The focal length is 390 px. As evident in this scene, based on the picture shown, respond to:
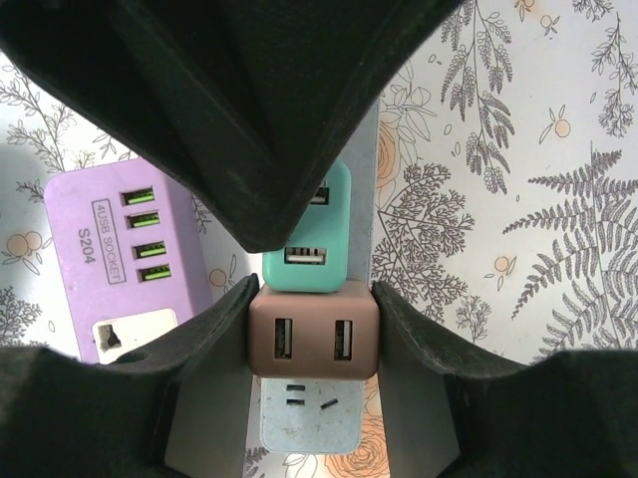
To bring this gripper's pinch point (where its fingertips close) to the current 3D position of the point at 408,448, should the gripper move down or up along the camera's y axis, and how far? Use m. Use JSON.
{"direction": "down", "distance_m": 0.028}

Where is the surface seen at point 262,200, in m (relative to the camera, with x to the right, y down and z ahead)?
(-0.014, -0.009, 0.093)

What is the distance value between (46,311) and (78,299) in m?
0.046

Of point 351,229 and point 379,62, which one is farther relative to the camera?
point 351,229

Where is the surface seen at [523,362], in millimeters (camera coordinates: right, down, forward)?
(104, 64, 199)

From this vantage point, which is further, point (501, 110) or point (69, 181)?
point (501, 110)

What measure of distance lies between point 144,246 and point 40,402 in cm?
13.0

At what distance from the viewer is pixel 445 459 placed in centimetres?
6.7

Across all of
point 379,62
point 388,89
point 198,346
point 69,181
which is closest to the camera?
point 379,62

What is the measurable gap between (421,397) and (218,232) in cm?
13.5

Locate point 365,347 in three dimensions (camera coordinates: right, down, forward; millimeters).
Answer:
(13, 32, 115)

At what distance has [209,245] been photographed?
0.616 feet

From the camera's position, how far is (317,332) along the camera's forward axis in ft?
0.376

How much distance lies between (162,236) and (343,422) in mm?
105

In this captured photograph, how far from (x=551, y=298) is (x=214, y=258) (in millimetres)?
170

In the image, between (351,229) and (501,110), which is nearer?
(351,229)

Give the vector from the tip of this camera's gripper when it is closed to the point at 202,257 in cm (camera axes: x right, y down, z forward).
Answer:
(-5.4, -1.0, 3.6)

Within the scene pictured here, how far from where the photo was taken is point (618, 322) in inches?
7.89

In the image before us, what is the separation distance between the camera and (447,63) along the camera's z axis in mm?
189

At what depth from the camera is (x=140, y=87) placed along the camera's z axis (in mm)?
73

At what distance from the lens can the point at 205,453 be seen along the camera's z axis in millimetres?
79

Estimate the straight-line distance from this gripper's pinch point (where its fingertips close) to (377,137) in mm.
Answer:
66

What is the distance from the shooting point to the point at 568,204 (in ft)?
0.642

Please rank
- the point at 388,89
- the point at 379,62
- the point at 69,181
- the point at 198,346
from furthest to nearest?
the point at 388,89 → the point at 69,181 → the point at 198,346 → the point at 379,62

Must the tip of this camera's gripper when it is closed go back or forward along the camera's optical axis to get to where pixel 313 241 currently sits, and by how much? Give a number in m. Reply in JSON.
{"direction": "back", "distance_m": 0.034}

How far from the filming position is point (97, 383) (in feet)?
0.145
